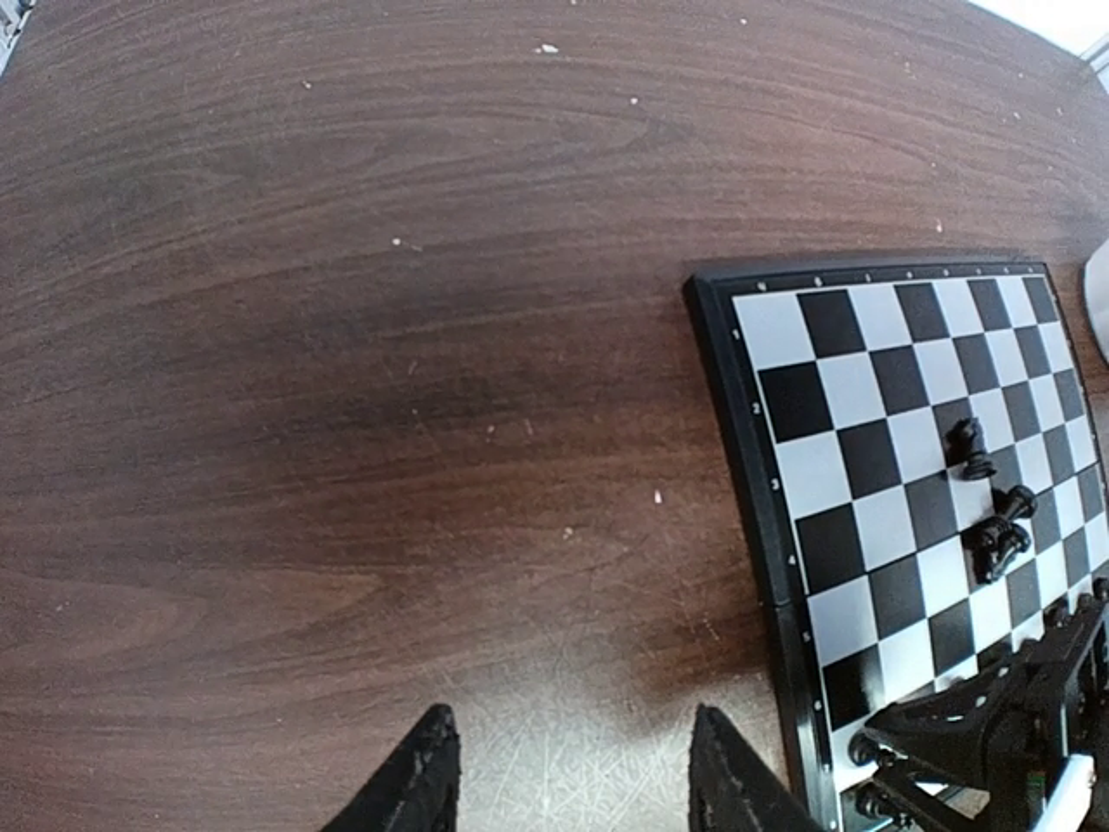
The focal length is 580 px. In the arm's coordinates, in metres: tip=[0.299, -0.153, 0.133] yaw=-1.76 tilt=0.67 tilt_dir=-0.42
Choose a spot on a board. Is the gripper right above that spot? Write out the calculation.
Board: at (817, 503)
Going straight down, the gripper lands at: (518, 642)
Offset right in the image ≈ 0.120 m
Offset up in the image ≈ 0.053 m
Image right, in the arm's axes = (cos(yaw), sin(yaw)) = (cos(-1.76), sin(-1.76)) = (-0.188, -0.982)
Image up, in the arm's axes = (-sin(yaw), cos(yaw)) = (0.982, -0.188)
Move = offset right × image right + offset up × image up = 0.120 × (-0.188, -0.982) + 0.053 × (0.982, -0.188) = (0.029, -0.128) m
Goal = tip + move = (0.299, -0.153) + (0.029, -0.128) = (0.328, -0.281) m
Length of the move = √(0.029² + (-0.128)²) = 0.131 m
Lined up (within 0.02 m)? 0.131 ≥ 0.02, so no
